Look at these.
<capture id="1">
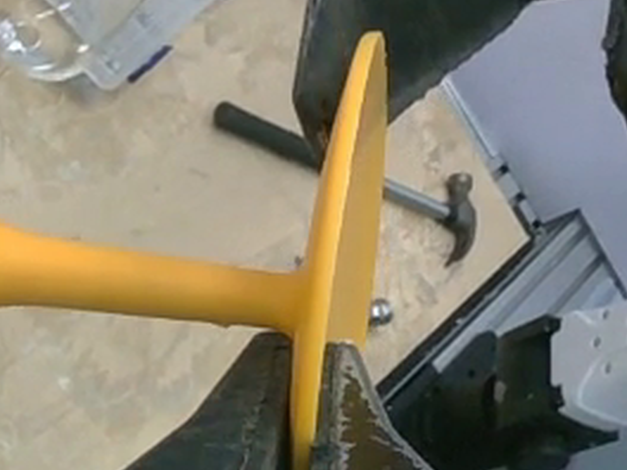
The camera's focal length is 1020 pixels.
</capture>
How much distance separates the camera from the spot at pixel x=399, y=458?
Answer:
9.8cm
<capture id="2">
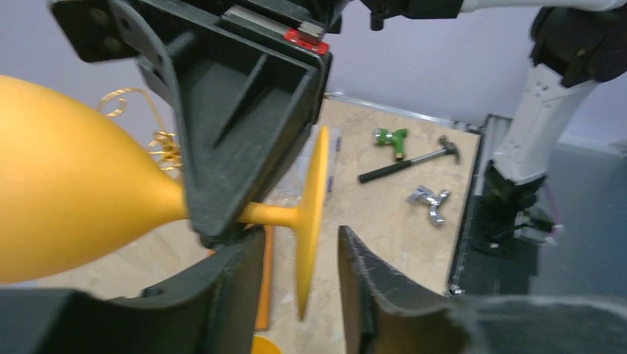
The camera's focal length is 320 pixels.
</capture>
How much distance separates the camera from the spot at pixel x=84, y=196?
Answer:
10.1cm
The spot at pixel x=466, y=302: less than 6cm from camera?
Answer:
Yep
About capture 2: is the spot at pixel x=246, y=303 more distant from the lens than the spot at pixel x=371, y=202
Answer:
Nope
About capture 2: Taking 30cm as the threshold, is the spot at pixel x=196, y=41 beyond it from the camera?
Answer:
Nope
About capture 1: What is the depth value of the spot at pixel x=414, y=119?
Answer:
84.5cm
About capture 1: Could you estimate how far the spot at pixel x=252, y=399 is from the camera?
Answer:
11.4cm
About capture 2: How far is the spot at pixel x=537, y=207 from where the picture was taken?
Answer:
61.5cm
